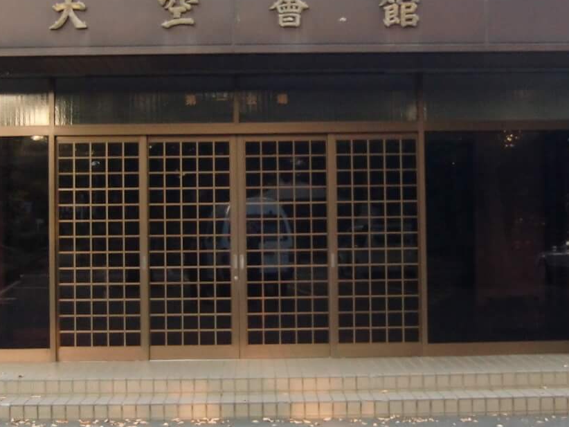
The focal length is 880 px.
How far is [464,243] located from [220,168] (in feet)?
8.73

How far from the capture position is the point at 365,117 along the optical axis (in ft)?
30.2

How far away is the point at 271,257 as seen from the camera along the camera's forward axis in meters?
9.22

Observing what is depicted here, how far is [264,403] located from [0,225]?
3465 millimetres

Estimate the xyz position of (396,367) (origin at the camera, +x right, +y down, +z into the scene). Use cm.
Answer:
(107, 148, 861)

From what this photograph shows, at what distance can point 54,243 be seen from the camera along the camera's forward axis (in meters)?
9.06

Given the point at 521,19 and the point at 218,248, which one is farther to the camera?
the point at 218,248

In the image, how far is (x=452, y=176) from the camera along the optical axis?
9.26m

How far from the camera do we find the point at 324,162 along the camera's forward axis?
30.3ft

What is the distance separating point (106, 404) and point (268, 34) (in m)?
3.50

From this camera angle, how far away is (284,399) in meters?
7.71

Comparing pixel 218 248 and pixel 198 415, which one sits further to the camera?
pixel 218 248

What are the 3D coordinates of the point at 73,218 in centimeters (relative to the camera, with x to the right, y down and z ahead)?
(-220, 5, 913)

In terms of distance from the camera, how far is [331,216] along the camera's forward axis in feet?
30.2

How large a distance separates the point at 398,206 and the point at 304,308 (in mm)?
1450

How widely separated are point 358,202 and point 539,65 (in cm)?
230

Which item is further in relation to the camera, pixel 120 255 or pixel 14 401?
pixel 120 255

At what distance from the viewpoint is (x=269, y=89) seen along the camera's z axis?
916cm

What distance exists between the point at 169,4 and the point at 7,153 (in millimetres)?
2682

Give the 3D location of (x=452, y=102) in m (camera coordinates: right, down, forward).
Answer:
(1.75, -1.16, 9.25)

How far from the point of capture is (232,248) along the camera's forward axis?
917 cm
